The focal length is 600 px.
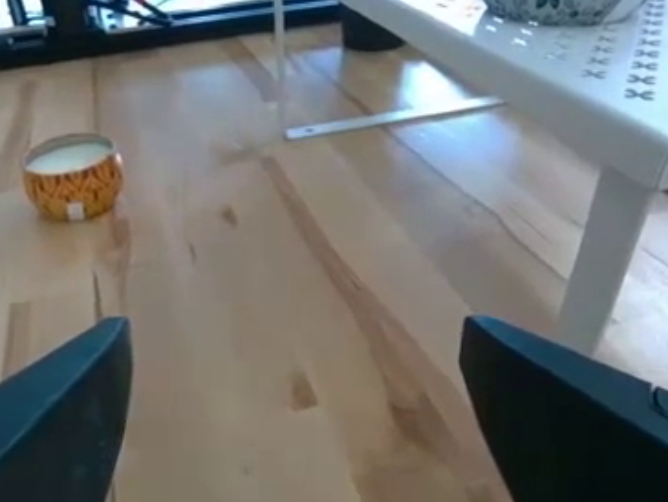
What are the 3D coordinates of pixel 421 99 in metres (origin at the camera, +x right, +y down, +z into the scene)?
(0.070, -0.123, 0.501)

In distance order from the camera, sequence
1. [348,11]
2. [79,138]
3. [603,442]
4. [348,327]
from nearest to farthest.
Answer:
1. [603,442]
2. [348,327]
3. [79,138]
4. [348,11]

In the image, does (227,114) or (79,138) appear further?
(227,114)

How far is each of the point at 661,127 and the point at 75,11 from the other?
1.973 feet

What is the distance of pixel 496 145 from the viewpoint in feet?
1.428

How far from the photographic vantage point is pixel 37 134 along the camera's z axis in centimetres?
44.9

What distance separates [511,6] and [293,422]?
16.9 centimetres

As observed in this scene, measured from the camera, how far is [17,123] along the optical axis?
46.5cm

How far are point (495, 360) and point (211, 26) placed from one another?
0.620 metres

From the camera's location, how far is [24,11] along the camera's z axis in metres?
0.584

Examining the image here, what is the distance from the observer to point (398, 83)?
1.745 ft

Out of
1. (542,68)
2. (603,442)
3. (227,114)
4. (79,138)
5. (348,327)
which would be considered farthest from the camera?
(227,114)

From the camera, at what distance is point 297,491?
0.697 ft

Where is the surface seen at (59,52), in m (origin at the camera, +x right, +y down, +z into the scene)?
(-0.283, -0.206, 0.586)

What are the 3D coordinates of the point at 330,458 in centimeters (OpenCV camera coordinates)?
(-0.2, 7.7, 22.5)

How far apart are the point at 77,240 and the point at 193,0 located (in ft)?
1.497

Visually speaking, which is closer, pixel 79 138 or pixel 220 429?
pixel 220 429

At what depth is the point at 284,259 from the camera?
1.058 ft

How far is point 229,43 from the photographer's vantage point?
0.631 meters

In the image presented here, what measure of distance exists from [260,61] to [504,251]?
1.146 ft

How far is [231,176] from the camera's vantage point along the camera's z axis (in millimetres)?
396

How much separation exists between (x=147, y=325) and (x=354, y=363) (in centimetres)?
10.0

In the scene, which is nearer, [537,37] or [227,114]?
[537,37]
